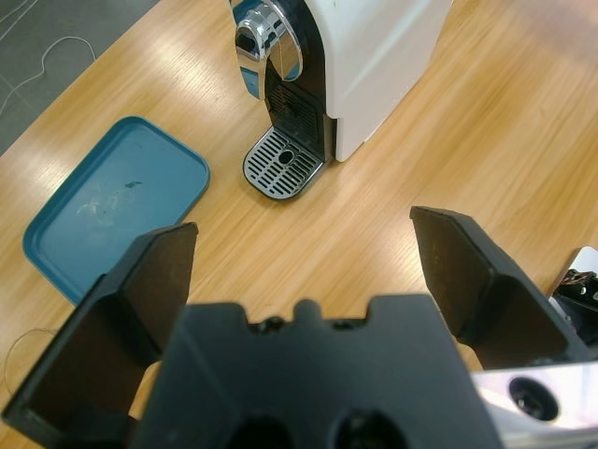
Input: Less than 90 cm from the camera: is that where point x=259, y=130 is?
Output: yes
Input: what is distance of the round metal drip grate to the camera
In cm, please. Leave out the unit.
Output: 33.4
